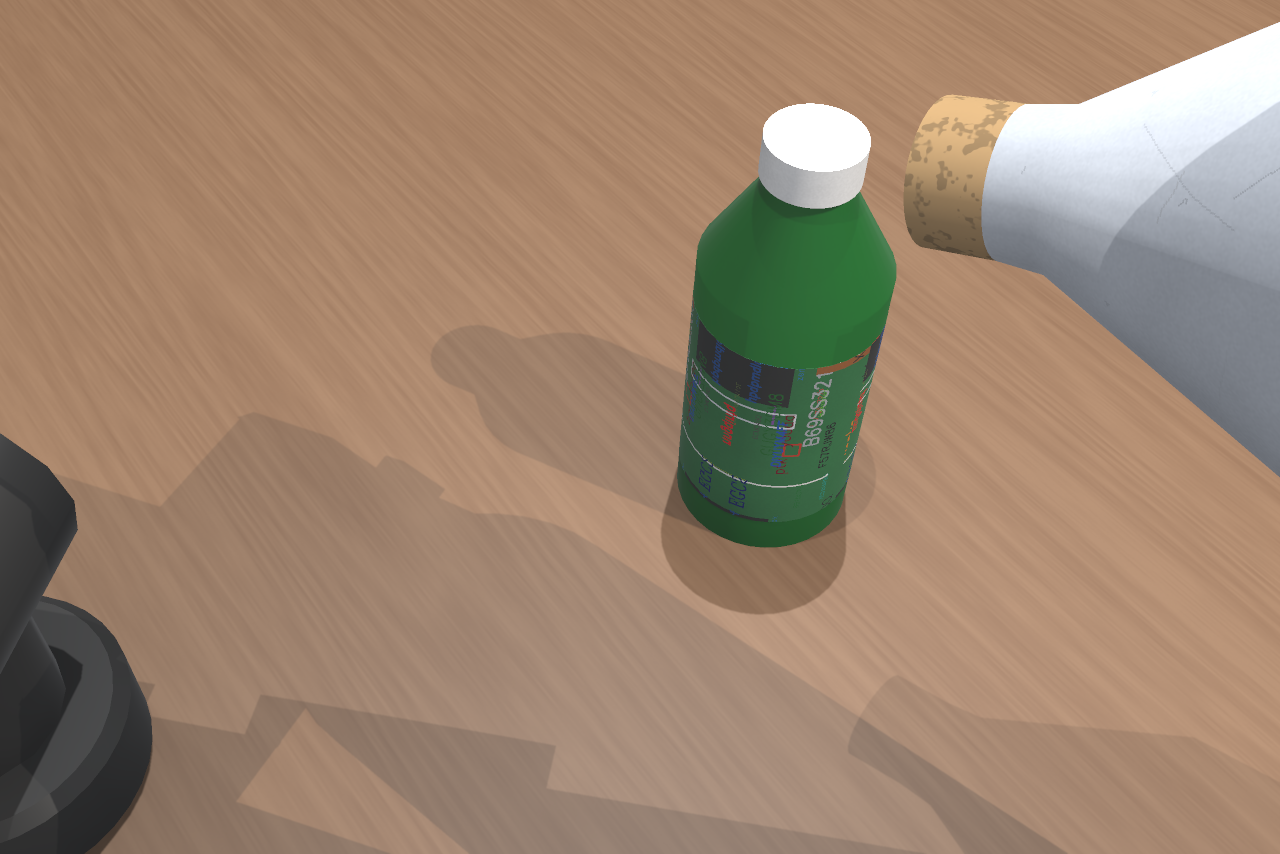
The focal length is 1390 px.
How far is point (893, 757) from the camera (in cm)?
43.3
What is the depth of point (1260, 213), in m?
0.205
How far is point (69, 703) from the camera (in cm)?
39.6
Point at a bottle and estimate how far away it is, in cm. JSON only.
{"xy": [784, 335], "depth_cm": 40.3}
